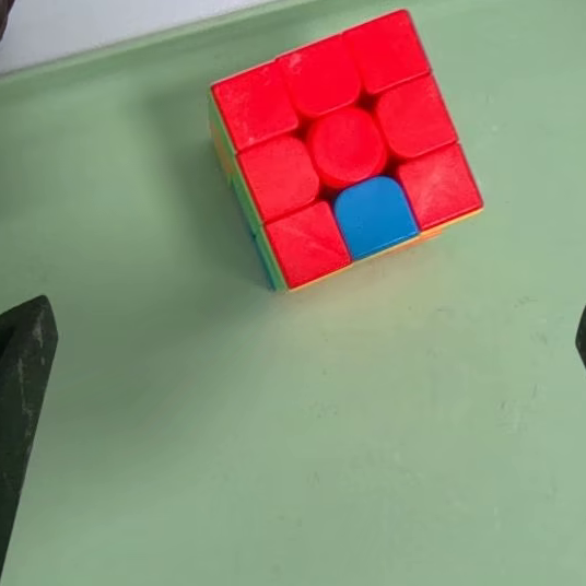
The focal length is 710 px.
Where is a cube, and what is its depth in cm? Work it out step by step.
Pixel: (347, 144)
Edge pixels: (299, 48), (381, 253)
Size in the image = sqrt((381 - 299)**2 + (253 - 48)**2) = 221 px
Real size ~ 5.6 cm
Depth = focal length * real size / size in the image = 710 * 5.6 / 221 = 18.0 cm
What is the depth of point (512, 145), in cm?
23.7
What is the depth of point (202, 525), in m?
0.234
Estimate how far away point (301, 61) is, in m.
0.177
